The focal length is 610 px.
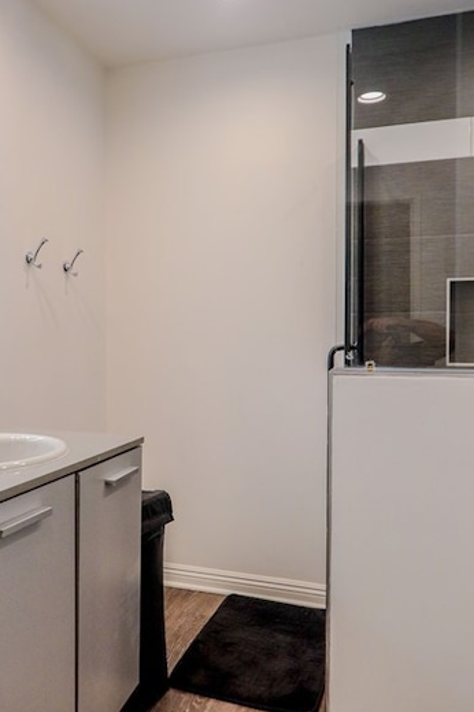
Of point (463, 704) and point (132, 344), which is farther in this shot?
point (132, 344)

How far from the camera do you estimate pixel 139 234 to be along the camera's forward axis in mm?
3003

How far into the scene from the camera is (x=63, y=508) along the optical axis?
4.50 feet

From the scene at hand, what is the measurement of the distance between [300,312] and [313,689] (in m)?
1.51

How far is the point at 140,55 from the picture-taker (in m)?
2.90

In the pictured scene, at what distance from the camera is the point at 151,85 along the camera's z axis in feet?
9.74

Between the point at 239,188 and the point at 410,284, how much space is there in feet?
3.08

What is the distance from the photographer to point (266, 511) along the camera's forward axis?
2884 mm

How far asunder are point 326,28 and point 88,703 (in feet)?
8.90

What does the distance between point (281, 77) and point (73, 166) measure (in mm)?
1034

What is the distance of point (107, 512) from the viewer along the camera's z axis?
5.23 feet

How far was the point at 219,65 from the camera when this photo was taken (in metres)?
2.90

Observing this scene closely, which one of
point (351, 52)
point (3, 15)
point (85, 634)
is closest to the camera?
point (85, 634)

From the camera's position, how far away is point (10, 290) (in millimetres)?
2189

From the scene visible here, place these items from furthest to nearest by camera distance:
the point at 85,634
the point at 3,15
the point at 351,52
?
the point at 351,52 > the point at 3,15 > the point at 85,634

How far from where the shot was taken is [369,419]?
1.64 meters

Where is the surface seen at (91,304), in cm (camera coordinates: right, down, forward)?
(-71, -25, 287)

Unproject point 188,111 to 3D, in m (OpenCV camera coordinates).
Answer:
(-0.25, -1.18, 2.93)

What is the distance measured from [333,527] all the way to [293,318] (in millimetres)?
1311

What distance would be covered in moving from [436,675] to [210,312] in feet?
5.82

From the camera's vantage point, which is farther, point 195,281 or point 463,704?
point 195,281

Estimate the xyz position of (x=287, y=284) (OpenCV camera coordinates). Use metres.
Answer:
(0.22, -0.33, 2.83)

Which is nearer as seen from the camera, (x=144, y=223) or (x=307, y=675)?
(x=307, y=675)
